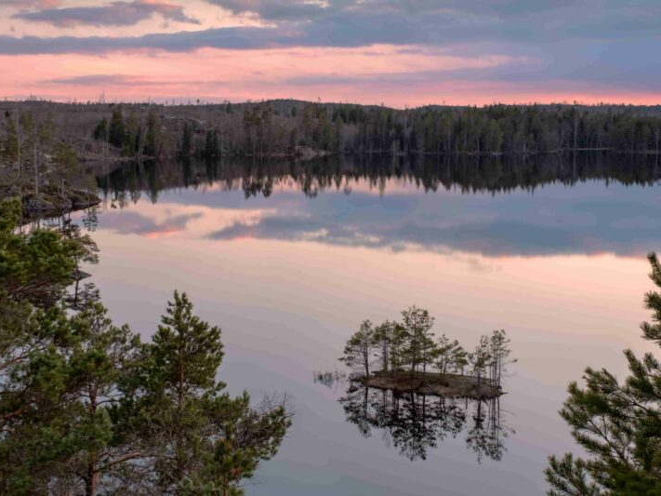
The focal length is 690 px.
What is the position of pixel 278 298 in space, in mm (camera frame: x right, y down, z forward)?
(-4310, 4160, 57310)

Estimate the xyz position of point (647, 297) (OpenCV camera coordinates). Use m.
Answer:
(6.50, 1.01, 14.31)

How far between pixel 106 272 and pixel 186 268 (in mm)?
7734

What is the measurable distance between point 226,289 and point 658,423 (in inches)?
1906

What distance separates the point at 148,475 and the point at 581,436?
541 inches

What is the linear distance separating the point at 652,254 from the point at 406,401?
24986 millimetres

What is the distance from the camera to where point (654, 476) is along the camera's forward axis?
1358 cm

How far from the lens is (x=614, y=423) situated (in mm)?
15624

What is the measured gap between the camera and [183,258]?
243 feet

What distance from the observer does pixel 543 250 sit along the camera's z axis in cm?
7848

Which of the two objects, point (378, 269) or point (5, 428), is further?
point (378, 269)

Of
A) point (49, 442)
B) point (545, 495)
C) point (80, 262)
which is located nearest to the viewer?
point (49, 442)

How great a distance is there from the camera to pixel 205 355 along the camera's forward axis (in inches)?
874

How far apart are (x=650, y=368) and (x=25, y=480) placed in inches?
553

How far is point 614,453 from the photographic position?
53.9 ft

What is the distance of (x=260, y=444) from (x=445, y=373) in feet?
69.5

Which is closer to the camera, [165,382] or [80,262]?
[165,382]

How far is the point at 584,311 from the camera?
53.6m

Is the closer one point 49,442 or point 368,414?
point 49,442

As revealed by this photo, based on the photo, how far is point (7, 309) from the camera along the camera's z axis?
1712cm

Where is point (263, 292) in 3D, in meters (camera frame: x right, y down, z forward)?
(-5.71, 3.81, 59.04)

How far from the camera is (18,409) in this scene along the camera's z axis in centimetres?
1673

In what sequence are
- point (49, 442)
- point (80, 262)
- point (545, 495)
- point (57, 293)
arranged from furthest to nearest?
point (80, 262)
point (545, 495)
point (57, 293)
point (49, 442)
